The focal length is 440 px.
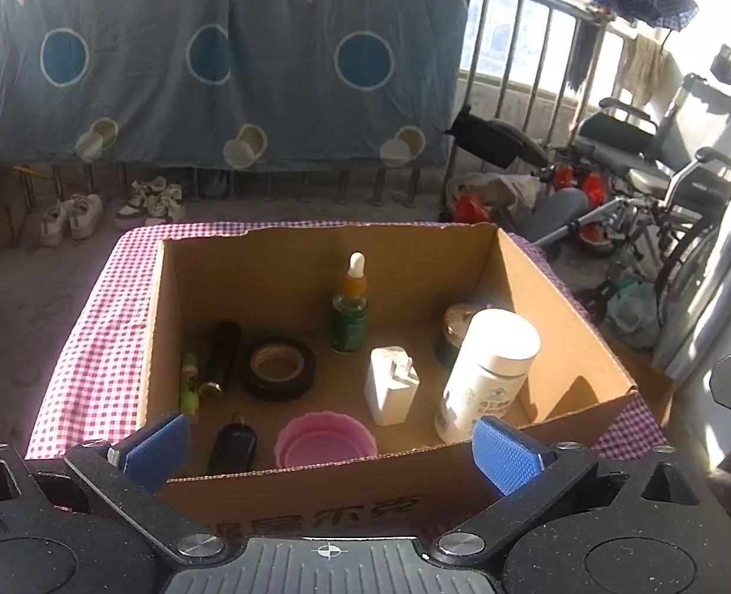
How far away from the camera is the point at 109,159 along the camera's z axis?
1.314 m

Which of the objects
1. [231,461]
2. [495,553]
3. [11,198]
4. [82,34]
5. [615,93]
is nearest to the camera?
[495,553]

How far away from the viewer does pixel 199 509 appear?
0.590ft

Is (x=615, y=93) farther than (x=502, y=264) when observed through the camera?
Yes

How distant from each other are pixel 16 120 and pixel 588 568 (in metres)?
1.766

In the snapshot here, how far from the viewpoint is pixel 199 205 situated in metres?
1.499

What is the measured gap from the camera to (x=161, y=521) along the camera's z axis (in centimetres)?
6.3

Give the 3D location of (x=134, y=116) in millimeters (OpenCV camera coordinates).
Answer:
(-764, -616, 1252)

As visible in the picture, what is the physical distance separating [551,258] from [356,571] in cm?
156.9

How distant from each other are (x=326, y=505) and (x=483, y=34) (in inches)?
63.97

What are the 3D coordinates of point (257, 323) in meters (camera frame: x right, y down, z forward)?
(-0.094, 0.022, 0.376)

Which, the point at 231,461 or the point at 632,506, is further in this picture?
the point at 231,461

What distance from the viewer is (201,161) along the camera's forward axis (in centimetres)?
141.6

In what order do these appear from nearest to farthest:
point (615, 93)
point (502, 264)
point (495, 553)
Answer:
point (495, 553) → point (502, 264) → point (615, 93)

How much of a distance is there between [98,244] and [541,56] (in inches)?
68.05

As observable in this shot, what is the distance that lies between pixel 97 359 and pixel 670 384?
1193mm

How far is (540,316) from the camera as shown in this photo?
1.102 feet

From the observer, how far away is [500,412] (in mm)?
291

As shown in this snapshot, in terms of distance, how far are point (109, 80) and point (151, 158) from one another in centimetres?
32.7

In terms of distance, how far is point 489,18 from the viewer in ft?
4.342

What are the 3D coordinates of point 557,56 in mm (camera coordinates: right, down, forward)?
(770, -944, 1440)

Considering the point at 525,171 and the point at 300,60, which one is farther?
the point at 525,171

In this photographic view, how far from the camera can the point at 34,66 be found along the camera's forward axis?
1023mm
